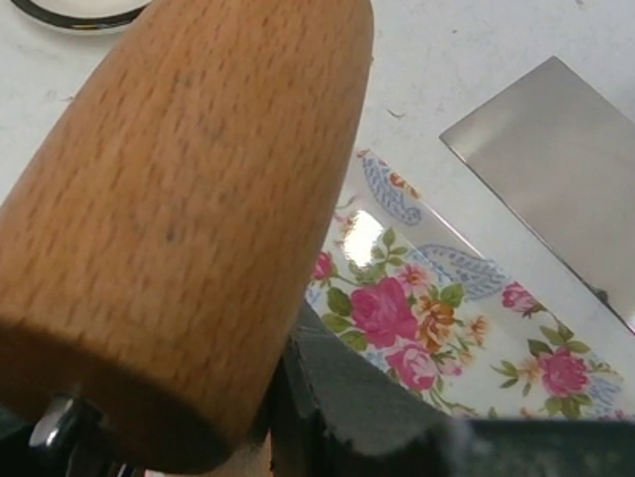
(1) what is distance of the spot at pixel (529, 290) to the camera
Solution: 0.267m.
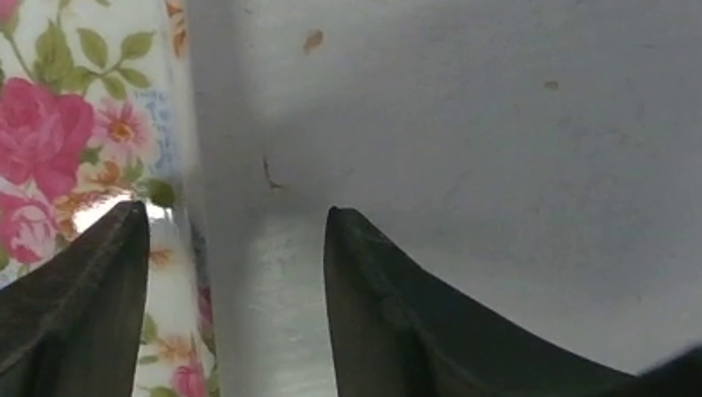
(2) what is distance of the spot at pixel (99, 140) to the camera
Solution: 0.149m.
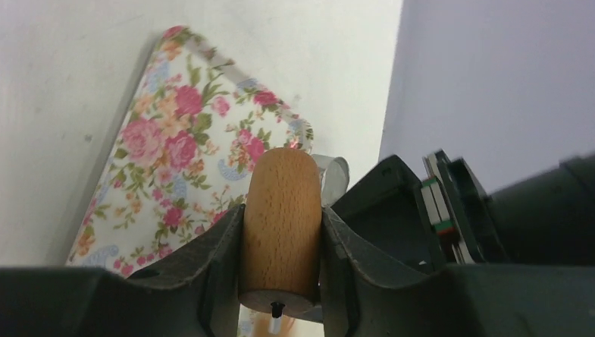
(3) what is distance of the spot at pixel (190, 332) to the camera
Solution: 0.061m.
